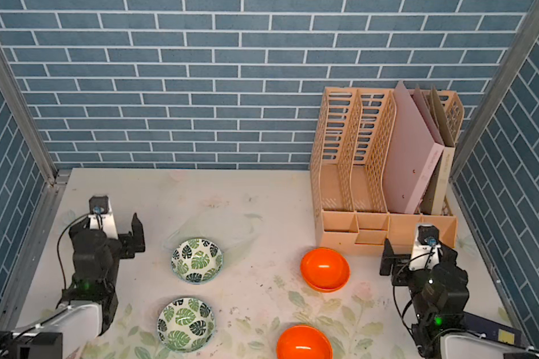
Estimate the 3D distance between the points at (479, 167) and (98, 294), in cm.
103.0
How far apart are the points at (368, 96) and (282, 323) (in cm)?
60.6
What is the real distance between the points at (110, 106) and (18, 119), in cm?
24.3
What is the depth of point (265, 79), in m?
1.04
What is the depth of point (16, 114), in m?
1.08
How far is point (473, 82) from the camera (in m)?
1.05
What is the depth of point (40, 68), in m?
1.01
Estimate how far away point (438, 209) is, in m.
1.01
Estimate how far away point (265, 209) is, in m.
1.15
